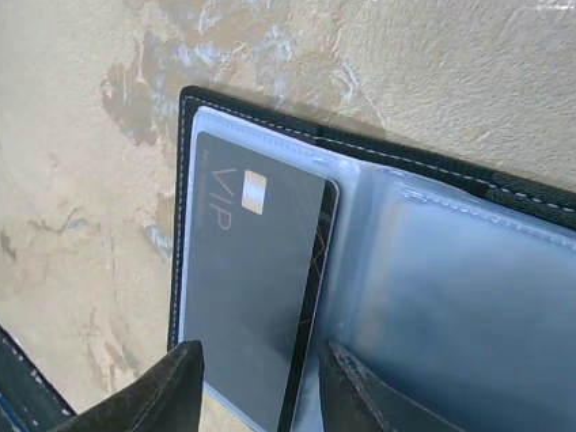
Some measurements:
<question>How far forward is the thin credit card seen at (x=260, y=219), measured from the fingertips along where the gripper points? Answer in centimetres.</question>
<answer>3.0</answer>
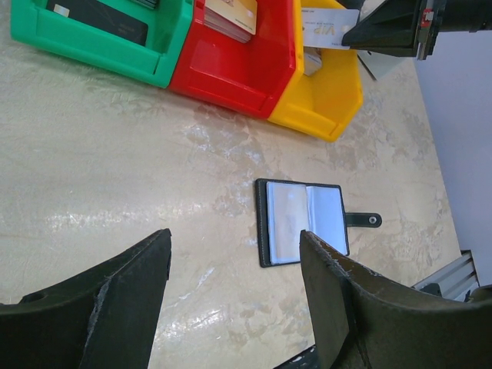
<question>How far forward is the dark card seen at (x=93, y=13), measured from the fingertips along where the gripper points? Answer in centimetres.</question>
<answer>22.6</answer>
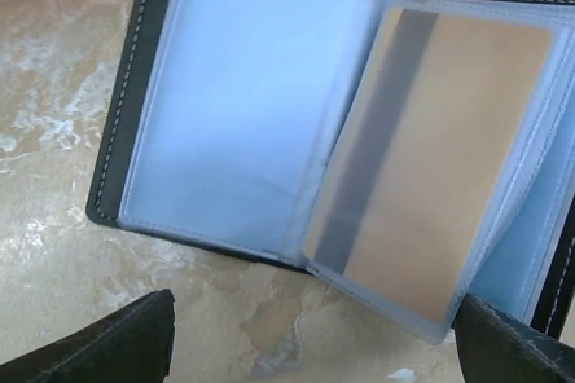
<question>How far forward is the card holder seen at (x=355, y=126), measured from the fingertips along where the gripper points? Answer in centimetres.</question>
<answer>4.9</answer>
